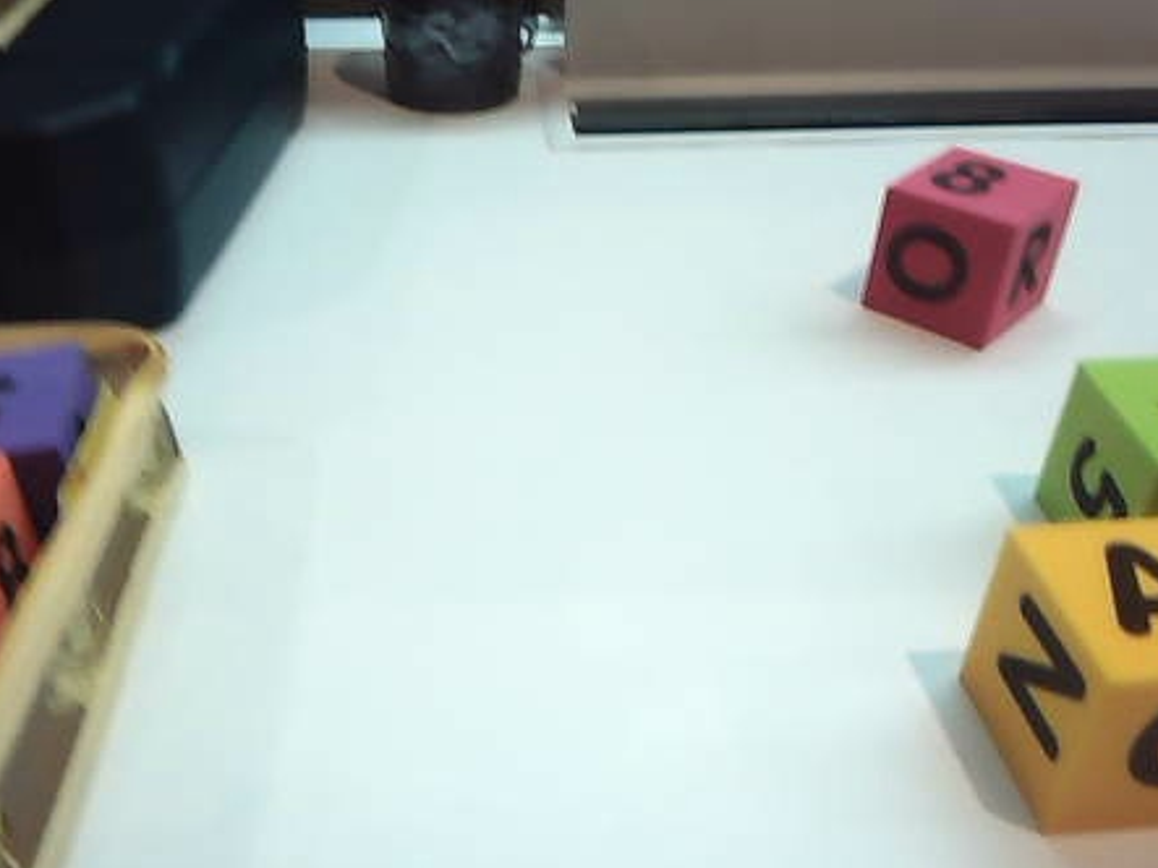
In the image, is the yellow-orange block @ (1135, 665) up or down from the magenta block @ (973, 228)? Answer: Down.
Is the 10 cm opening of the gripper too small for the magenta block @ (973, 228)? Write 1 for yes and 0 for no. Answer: 0
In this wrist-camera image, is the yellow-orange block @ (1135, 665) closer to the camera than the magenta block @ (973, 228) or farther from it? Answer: Closer.
